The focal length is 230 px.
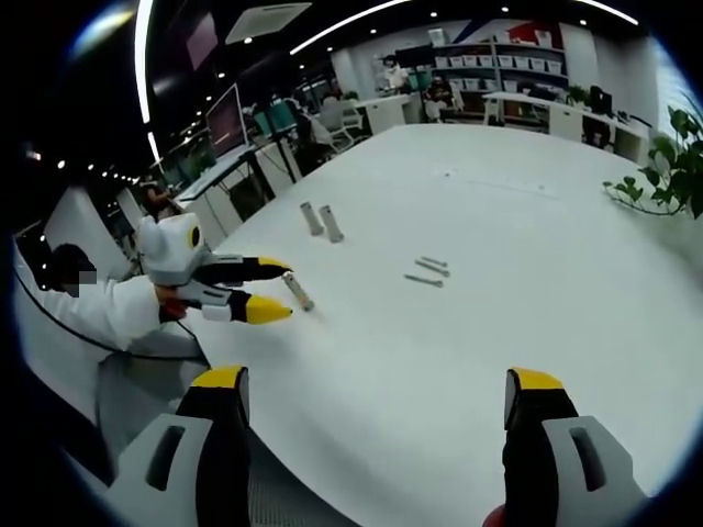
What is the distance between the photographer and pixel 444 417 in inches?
6.75

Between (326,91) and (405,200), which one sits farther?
(326,91)

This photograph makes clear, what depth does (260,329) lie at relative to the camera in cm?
30.4

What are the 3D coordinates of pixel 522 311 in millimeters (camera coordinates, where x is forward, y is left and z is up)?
(218, -176, -46)

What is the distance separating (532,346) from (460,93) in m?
5.36

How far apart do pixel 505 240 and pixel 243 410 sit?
35.6 cm

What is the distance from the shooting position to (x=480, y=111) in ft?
11.69

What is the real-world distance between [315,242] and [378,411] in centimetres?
31.3

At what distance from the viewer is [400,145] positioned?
736mm

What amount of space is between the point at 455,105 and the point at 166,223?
4736 millimetres

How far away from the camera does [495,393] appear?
17.0cm

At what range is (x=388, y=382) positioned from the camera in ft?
0.69

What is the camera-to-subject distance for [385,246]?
14.19 inches

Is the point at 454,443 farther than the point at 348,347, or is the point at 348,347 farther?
the point at 348,347

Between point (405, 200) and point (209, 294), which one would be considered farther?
point (405, 200)

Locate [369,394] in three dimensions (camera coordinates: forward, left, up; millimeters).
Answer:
(207, -4, -122)

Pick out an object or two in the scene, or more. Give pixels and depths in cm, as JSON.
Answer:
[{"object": "cotter pins", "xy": [434, 268], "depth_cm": 30.1}]

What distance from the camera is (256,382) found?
0.24m
